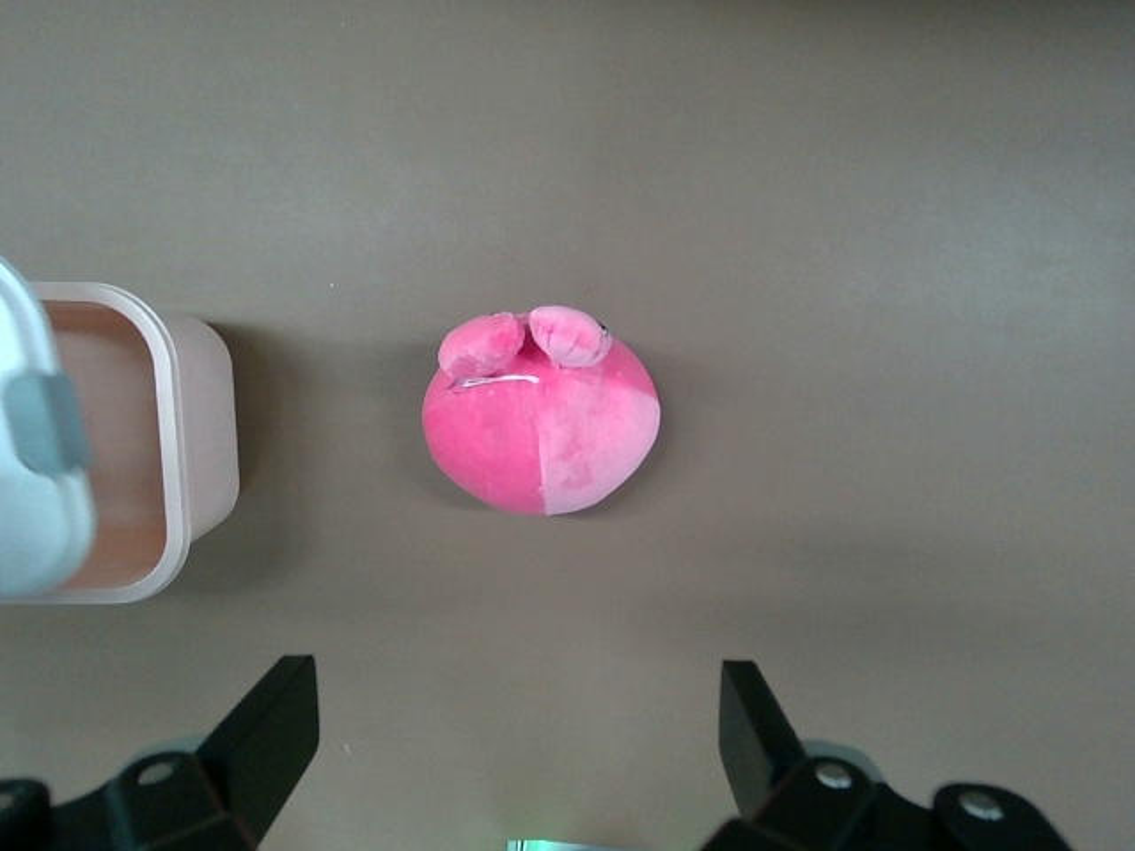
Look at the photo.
Going straight to the toy from the lid, does the wrist move toward the image's left or right side?
right
If the toy tows the lid behind it, which way is the pair heading in the image, left or right?
right
